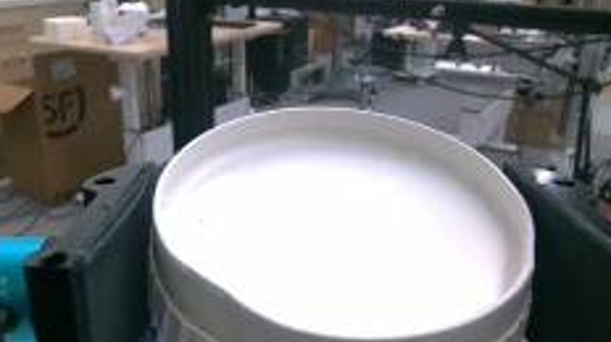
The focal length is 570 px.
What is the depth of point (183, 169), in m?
0.10
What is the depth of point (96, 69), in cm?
249.9
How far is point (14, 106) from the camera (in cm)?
228.0
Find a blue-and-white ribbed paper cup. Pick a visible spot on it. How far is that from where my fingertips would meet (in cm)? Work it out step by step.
Where the fingertips would meet: at (325, 234), depth ≈ 11.4 cm
Blue-and-white ribbed paper cup: at (343, 235), depth ≈ 9.3 cm
Forward = object depth - fingertip depth = 9.3 - 11.4 = -2.1 cm
Right of the fingertips ≈ 0.1 cm
Down from the fingertips ≈ -0.1 cm
Distance = √(forward² + right² + down²) = √((-2.1)² + 0.1² + (-0.1)²) = 2.1 cm
